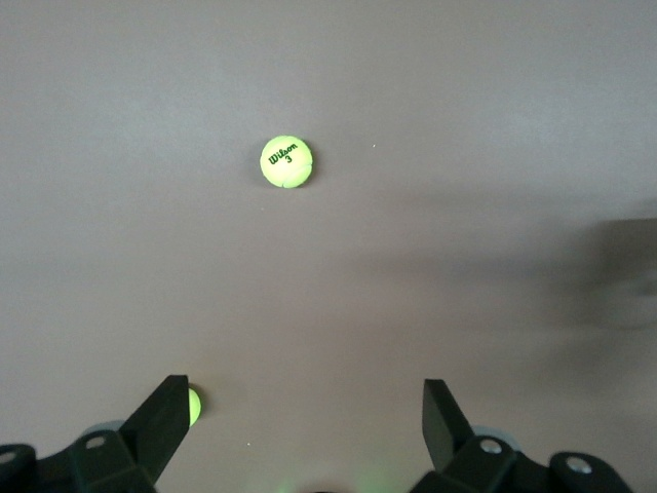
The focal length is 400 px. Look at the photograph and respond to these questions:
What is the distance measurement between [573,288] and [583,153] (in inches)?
7.93

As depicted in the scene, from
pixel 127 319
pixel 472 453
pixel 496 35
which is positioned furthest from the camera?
pixel 127 319

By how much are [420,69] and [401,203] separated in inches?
7.22

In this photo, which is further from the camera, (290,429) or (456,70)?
(290,429)

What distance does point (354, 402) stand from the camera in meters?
0.65

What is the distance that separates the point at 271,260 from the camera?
598mm

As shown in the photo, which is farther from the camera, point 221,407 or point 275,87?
point 221,407

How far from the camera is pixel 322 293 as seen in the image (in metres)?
0.61

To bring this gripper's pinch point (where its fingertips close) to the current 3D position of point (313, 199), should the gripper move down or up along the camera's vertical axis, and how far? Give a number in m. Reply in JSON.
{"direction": "up", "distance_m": 0.136}

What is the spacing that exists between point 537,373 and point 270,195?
0.51m

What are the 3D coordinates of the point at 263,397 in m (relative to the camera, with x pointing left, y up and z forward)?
(0.112, -0.241, 0.651)

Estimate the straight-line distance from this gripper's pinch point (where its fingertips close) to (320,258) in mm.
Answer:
436

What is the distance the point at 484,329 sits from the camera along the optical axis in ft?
2.04

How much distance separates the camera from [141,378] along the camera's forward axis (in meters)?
0.64

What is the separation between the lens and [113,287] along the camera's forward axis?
609mm

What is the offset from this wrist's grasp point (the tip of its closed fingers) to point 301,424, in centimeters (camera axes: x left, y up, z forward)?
(4.1, -22.8, 49.9)

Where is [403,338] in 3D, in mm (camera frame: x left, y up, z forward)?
(-114, -138, 627)

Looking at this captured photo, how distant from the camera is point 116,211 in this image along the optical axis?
1.908 feet

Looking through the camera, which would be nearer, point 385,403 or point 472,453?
point 472,453

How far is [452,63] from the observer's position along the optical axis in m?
0.53

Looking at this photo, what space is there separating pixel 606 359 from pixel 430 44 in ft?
1.83

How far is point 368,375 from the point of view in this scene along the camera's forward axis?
64.2 centimetres

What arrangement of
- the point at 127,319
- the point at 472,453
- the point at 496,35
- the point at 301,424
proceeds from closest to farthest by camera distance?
the point at 472,453 < the point at 496,35 < the point at 127,319 < the point at 301,424

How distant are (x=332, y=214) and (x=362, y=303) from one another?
146mm

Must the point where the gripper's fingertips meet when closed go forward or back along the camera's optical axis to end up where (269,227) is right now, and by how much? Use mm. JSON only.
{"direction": "forward", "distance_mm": 422}

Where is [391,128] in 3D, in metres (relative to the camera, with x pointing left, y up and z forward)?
(-0.084, 0.170, 0.554)

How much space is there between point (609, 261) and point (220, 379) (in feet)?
2.08
